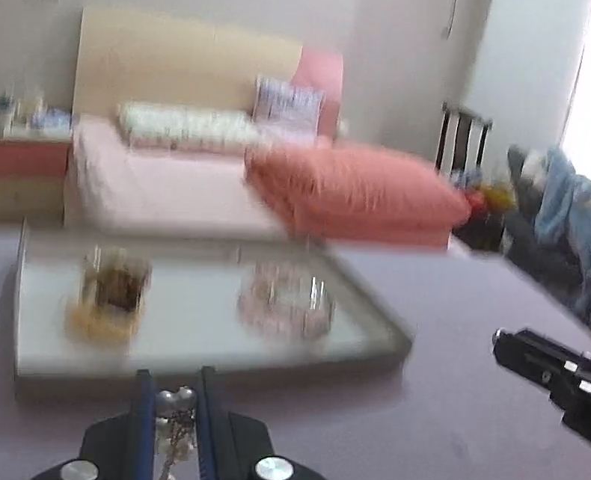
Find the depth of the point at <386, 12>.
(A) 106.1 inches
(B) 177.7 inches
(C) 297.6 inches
A
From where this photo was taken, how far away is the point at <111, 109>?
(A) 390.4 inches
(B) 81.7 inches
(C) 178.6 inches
B
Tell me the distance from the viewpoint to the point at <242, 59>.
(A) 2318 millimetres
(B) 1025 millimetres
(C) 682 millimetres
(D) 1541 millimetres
A
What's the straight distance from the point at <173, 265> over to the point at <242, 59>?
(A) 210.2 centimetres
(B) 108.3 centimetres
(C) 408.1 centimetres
A
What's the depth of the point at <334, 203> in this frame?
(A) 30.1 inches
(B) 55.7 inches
B
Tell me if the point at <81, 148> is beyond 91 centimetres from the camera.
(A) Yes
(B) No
A
